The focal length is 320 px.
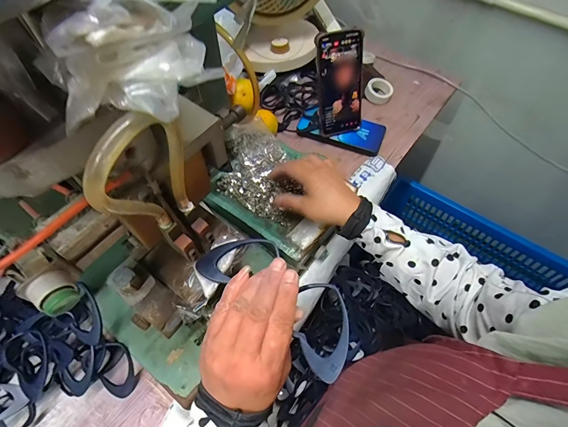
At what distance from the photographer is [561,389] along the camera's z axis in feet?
0.678

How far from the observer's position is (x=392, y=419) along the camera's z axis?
0.843 ft

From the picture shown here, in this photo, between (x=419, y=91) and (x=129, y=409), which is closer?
(x=129, y=409)

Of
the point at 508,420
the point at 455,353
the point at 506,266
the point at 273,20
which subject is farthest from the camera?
the point at 506,266

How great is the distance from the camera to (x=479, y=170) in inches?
43.05

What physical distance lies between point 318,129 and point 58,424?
1.866ft

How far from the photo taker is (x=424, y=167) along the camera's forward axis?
119.3 centimetres

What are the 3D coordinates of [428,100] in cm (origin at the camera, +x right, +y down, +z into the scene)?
(31.0, -24.0, 69.3)

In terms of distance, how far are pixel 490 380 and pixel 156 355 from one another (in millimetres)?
344

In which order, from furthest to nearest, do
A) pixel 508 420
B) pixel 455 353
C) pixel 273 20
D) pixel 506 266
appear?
pixel 506 266 > pixel 273 20 > pixel 455 353 > pixel 508 420

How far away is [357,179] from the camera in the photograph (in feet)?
1.885

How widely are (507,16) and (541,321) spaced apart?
0.765 meters

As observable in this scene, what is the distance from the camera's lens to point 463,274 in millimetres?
374

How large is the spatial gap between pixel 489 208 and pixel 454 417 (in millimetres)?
1218

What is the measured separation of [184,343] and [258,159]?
0.890 feet

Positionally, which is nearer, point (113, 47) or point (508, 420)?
point (113, 47)

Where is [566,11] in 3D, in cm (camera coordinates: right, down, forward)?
(58.1, -41.5, 66.7)

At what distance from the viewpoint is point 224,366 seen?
240 mm

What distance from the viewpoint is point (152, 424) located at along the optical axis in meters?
0.394

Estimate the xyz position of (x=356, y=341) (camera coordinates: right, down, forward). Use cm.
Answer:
(12.0, 21.1, 53.6)

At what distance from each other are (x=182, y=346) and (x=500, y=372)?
1.074 feet

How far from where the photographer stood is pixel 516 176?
41.10 inches
